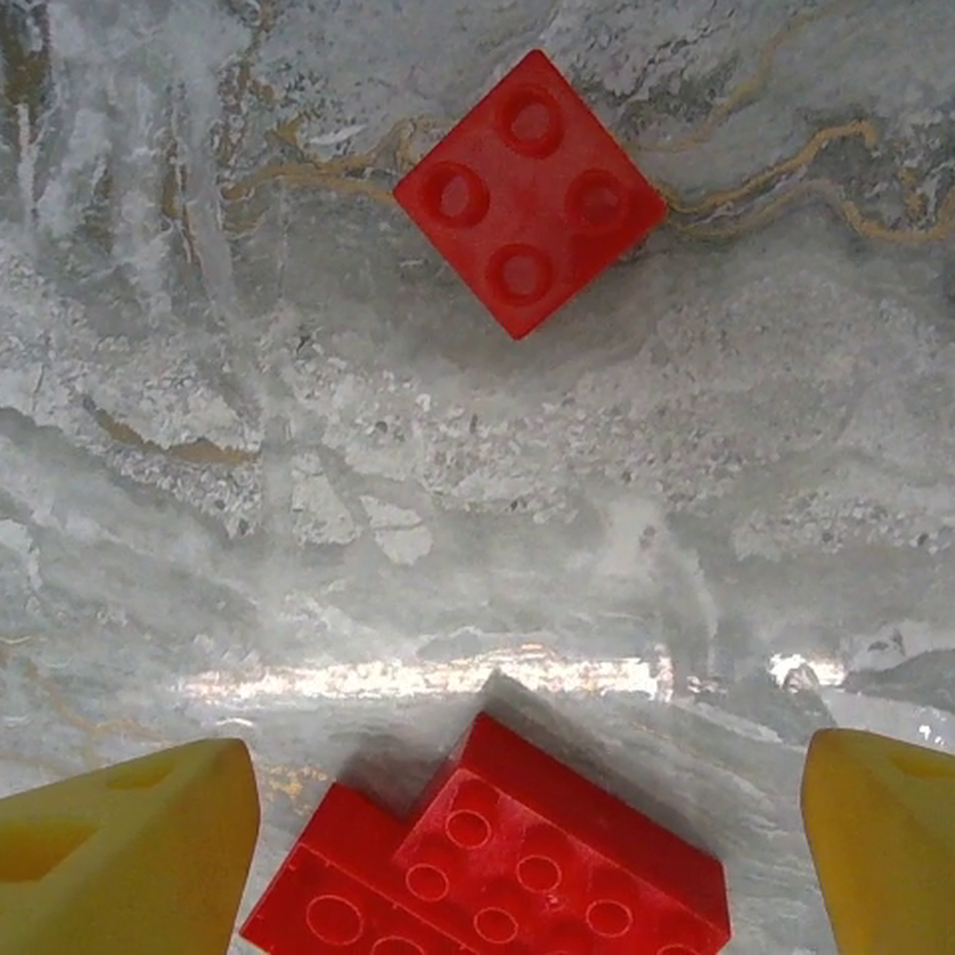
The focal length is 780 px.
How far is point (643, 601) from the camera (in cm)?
15.5
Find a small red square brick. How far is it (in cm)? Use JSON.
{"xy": [526, 193], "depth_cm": 11.9}
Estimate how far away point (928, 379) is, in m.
0.14
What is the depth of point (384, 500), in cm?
15.8
